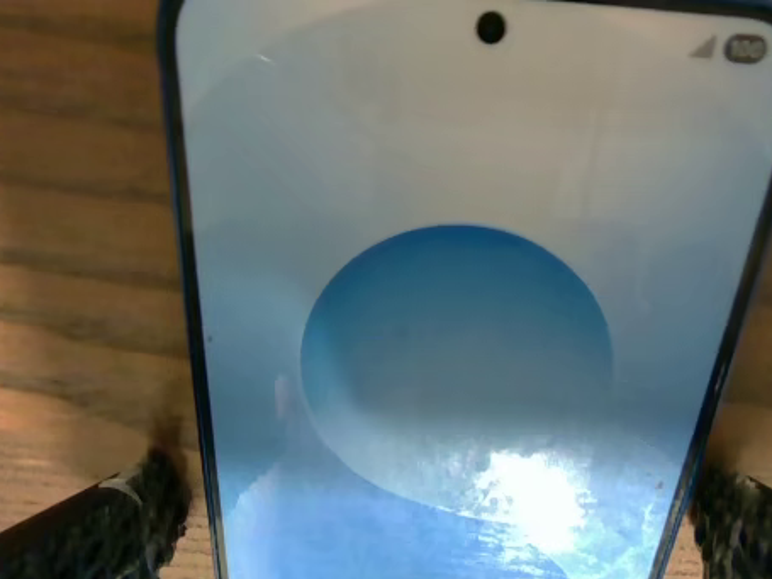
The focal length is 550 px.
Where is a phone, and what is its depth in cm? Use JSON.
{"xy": [481, 175], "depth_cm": 6.7}
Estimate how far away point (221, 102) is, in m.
0.064
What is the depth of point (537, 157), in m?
0.066
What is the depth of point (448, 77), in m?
0.063
